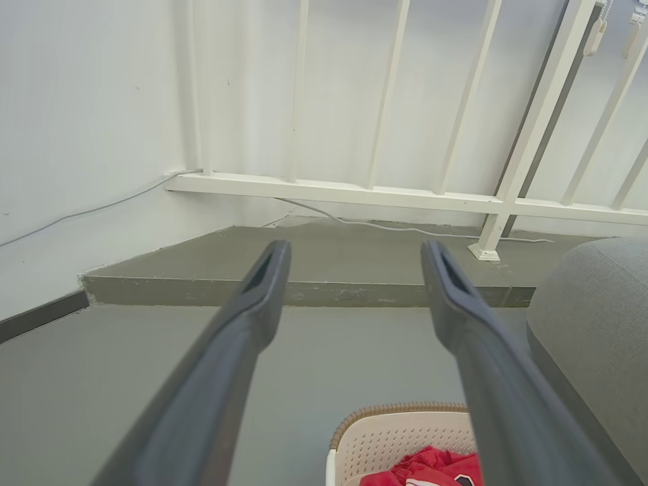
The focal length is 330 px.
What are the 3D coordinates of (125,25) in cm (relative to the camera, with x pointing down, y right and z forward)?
(-36.9, -33.7, 55.2)

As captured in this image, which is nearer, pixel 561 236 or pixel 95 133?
pixel 95 133

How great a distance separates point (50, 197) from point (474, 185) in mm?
1120

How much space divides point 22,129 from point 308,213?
676 millimetres

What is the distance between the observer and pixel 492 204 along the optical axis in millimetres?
849

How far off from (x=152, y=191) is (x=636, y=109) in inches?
49.26

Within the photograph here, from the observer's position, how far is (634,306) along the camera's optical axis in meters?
0.458

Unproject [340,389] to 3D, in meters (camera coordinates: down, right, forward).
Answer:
(0.272, 0.031, 0.618)

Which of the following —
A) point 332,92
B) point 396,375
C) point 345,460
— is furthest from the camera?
point 332,92

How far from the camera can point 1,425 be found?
50.2cm

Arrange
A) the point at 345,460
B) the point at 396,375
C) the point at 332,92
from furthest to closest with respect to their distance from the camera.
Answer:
the point at 332,92
the point at 396,375
the point at 345,460

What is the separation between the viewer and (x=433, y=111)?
0.956 meters

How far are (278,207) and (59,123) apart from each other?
54.5 centimetres

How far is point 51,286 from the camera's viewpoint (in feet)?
2.154

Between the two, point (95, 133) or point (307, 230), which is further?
point (307, 230)

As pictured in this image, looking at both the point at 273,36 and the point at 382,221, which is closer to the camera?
the point at 273,36

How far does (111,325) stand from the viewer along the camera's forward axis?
0.691m

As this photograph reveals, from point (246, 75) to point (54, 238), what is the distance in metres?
0.518

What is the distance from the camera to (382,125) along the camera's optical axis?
0.724 metres

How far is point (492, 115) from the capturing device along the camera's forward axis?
97.6 centimetres

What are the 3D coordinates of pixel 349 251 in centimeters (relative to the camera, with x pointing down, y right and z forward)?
(2.2, 6.9, 89.6)

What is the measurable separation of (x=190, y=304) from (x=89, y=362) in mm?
206

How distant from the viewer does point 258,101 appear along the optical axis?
832 millimetres
